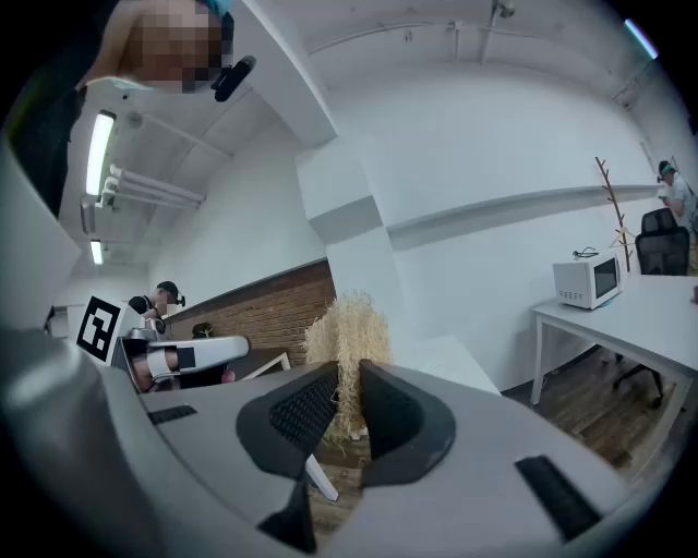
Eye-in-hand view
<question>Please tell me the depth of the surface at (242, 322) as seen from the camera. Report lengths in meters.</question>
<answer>1.528 meters</answer>
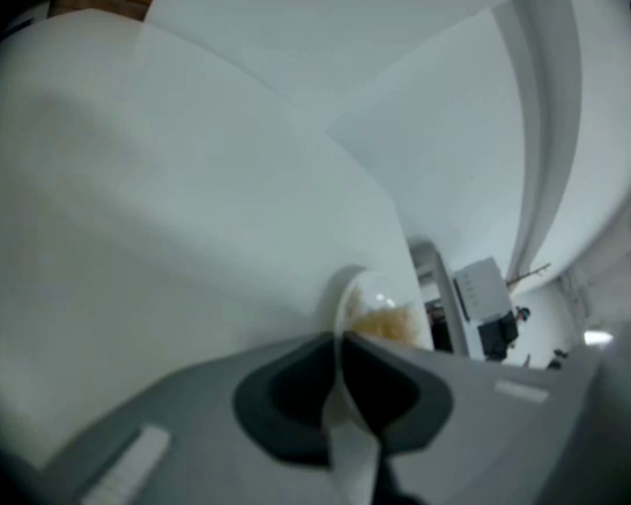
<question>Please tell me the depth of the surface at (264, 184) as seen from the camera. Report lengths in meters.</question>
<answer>0.133 meters</answer>
